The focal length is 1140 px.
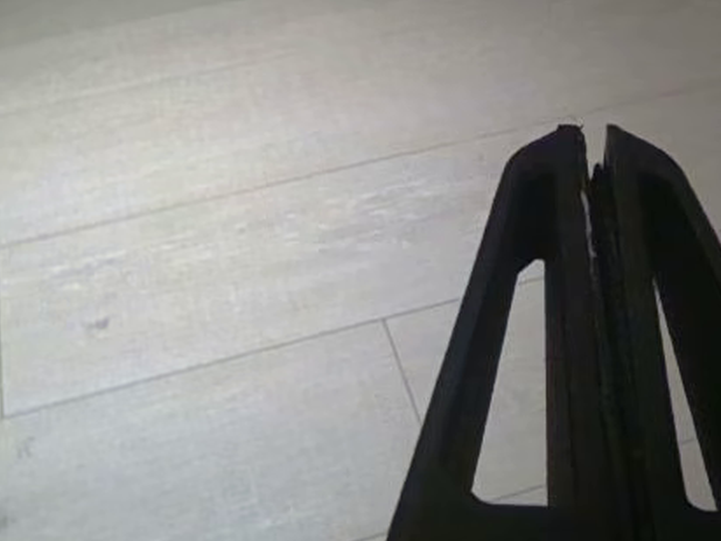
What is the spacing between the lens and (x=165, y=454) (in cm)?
90.7

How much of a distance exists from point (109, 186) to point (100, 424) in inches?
10.96

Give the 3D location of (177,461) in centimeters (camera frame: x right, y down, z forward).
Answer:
(-13.6, 14.4, 90.3)

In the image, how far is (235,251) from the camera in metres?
1.049

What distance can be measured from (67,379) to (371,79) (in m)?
0.447

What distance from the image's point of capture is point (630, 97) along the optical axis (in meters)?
1.145

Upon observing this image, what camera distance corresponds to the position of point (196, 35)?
50.27 inches

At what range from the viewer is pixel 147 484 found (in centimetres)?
89.1

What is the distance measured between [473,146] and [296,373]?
1.025 ft

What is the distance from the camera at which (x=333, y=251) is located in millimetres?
1037

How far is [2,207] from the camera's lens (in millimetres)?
1112

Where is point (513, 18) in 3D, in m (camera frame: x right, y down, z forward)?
(0.174, -0.283, 1.253)

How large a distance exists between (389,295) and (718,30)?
51.2cm

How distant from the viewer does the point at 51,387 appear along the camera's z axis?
963mm

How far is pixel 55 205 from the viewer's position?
110.9 cm

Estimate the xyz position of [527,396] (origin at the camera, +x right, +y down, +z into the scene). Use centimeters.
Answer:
(13.0, 9.5, 86.8)
